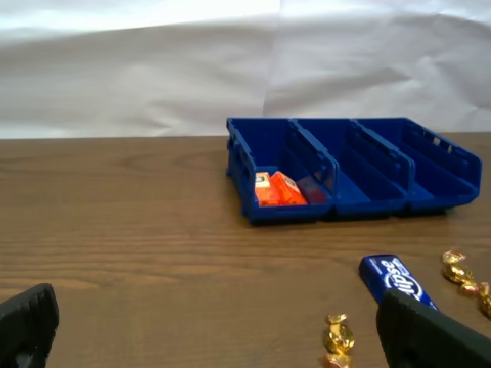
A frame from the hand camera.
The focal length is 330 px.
Q: Left or right: which way must the jaws travel to line up with the orange box at column 266, row 193?
[a] right [b] left
A: [a] right
Q: Where does the blue mint box at column 385, row 274 sit laterally compared with the fingertips?
[a] right: 15.3 cm [b] left: 15.3 cm
A: [a] right: 15.3 cm
Q: Distance the end effector must still advance to come level with the orange box at column 266, row 193?
[a] 29.3 cm [b] 41.4 cm
A: [a] 29.3 cm
Q: How much more must the gripper move forward for its fingers to be level with the blue mint box at column 385, row 274?
[a] 18.0 cm [b] 35.9 cm [c] 71.6 cm [d] 9.0 cm
A: [a] 18.0 cm
